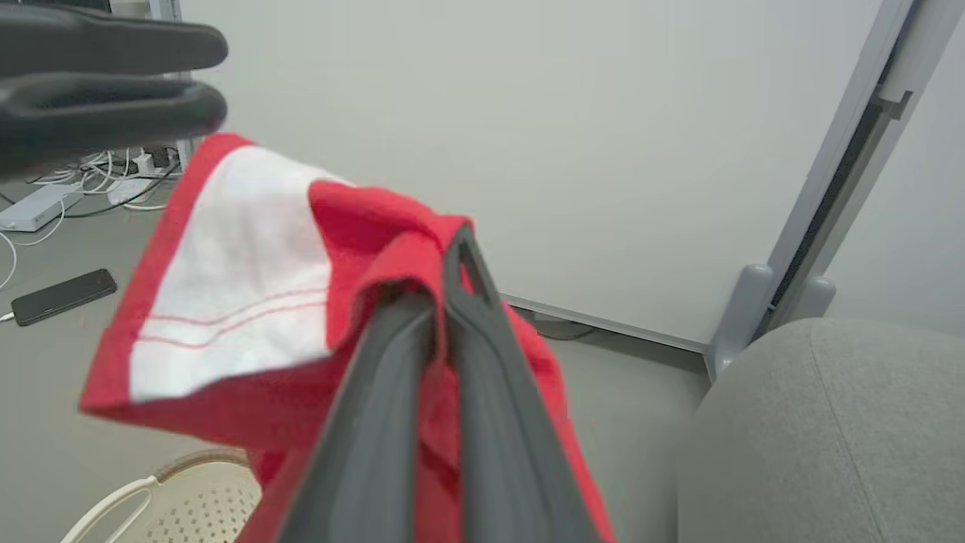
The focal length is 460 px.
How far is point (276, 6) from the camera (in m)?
0.690
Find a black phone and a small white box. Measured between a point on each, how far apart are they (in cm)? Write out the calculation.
Black phone: pixel (89, 287), depth ≈ 84.6 cm
Small white box: pixel (38, 206), depth ≈ 104.6 cm
Gap in the image plane ≈ 32.1 cm
Depth gap = 104.6 − 84.6 = 20.0 cm
Straight-line distance = √(gap in the image plane² + depth gap²) = √(32.1² + 20.0²) = 37.8 cm
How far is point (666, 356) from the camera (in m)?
0.793
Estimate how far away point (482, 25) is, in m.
0.609
